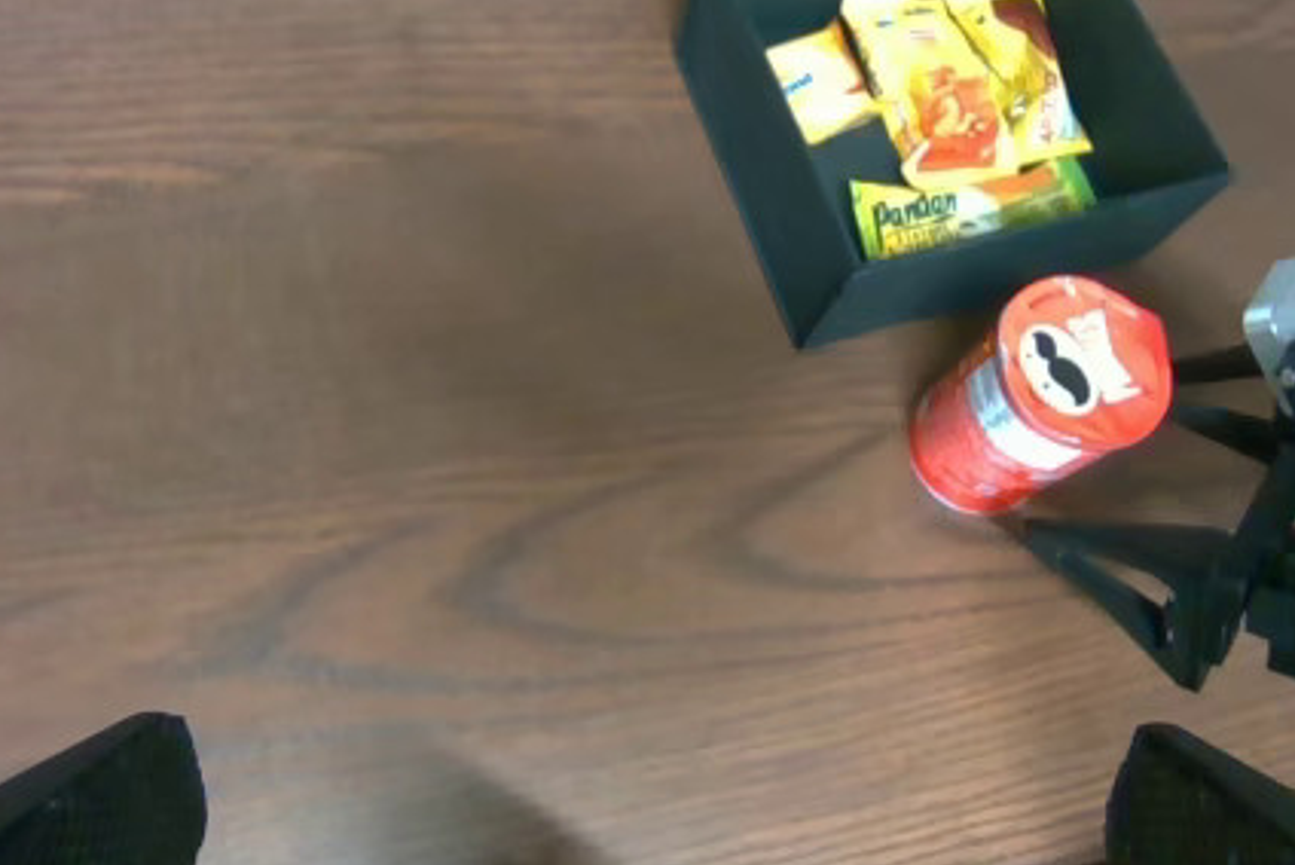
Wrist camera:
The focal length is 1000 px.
**Question:** Is more or less of the green packet at pixel (x=890, y=218) found on the photo's right half than on its left half?
A: less B: more
**Answer:** B

**Question:** Would someone who claims the yellow-and-red snack packet at pixel (x=936, y=87) lies right of the image centre be mistaken?
A: yes B: no
**Answer:** B

**Question:** Suppose two copies of the yellow Apollo packet at pixel (x=997, y=10) slid sideways at the same speed in opposite directions. Which way, right or left, is the one that exits the photo first going?
A: right B: left
**Answer:** A

**Question:** Would cropping away the left half of the photo leave the yellow Apollo packet at pixel (x=997, y=10) in it?
A: yes B: no
**Answer:** A

**Question:** For someone facing the lens head-on, which arm, right or left, could reach the green packet at pixel (x=890, y=218) without crossing their body?
A: right B: left
**Answer:** B

